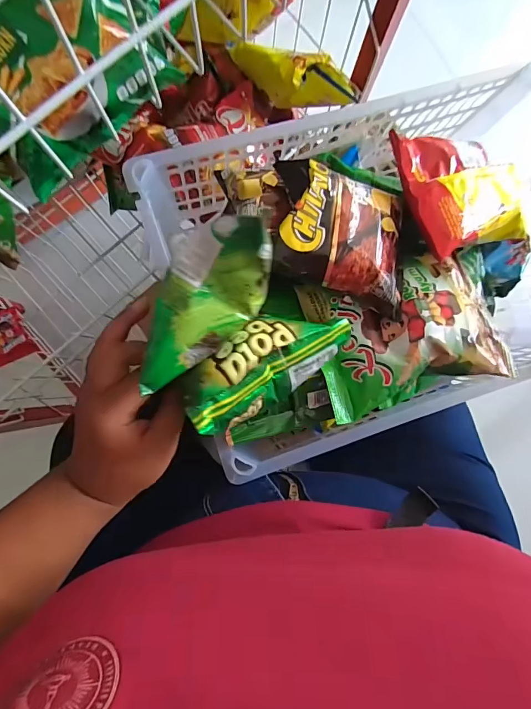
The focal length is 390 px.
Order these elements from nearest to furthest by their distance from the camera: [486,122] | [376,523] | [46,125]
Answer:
[46,125], [376,523], [486,122]

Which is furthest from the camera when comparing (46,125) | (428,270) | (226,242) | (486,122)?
(486,122)

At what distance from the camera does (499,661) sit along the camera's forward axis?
157 millimetres

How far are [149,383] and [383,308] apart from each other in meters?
0.21

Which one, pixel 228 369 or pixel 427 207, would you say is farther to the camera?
pixel 427 207

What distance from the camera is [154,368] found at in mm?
245

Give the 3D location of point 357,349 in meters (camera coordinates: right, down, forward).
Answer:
(0.083, -0.004, 0.356)

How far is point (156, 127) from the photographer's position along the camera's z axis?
0.53 metres

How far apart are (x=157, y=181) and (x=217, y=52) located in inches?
11.57

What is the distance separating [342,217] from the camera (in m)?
0.33

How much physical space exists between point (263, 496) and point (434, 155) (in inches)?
13.41

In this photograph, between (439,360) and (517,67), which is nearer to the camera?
(439,360)

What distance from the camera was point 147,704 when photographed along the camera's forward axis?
143mm

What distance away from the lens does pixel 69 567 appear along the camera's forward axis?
26.9 centimetres

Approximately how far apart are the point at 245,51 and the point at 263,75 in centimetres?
4.7

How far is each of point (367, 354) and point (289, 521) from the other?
15.6 cm

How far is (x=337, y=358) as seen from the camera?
36.8 cm

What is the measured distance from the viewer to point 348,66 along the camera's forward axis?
51.6 cm

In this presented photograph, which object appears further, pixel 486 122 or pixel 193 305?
pixel 486 122

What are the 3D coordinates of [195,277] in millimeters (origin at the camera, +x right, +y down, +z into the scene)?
(-43, -48, 243)

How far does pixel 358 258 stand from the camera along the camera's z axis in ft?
1.08

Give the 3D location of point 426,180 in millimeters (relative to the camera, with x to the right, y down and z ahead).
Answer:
(145, -156, 355)

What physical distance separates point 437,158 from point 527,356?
0.25m
